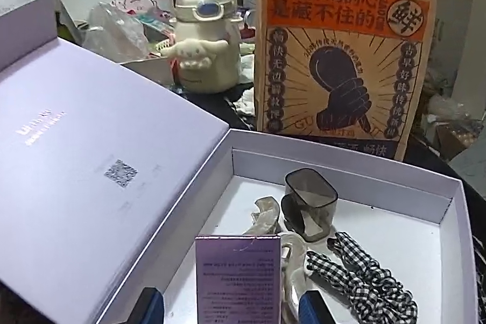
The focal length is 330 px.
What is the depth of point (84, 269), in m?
0.19
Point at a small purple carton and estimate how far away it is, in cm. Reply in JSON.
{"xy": [237, 306], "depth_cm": 18.9}
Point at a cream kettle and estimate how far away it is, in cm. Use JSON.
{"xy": [203, 35], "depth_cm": 39.1}
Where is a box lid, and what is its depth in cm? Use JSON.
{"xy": [41, 164], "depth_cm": 21.0}
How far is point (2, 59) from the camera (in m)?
0.24
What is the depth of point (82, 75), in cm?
26.9
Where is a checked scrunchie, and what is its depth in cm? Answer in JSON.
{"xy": [364, 286], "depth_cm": 21.0}
